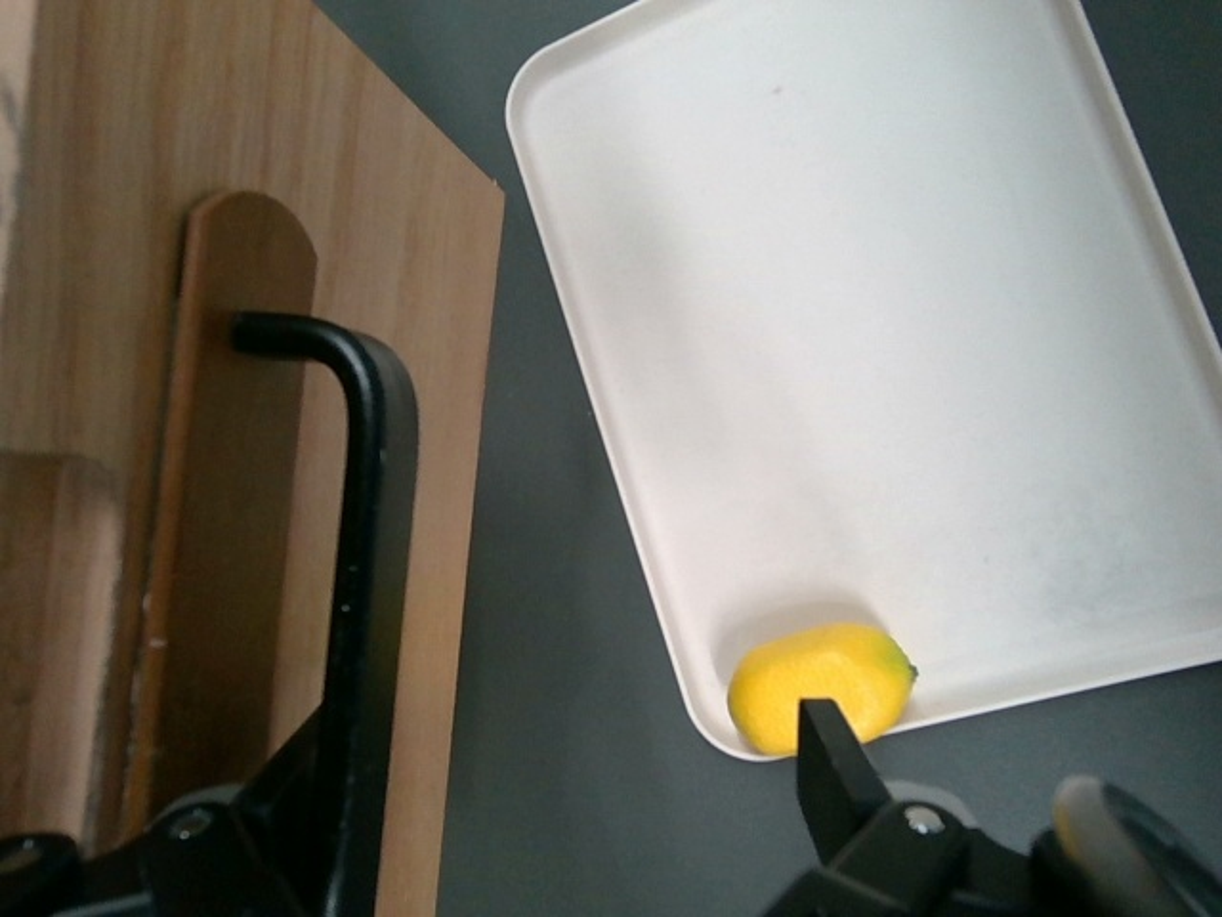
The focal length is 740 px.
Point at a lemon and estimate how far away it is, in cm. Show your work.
Location: (850, 663)
Endpoints: (728, 703), (915, 671)
Size in the image = √((915 − 728)² + (703 − 671)²) = 190 px
True size ≈ 8.3 cm
Distance = focal length × true size / size in the image = 740 × 8.3 / 190 = 32.3 cm
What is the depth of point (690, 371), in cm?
37.6
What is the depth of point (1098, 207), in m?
0.328
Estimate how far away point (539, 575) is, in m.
0.400
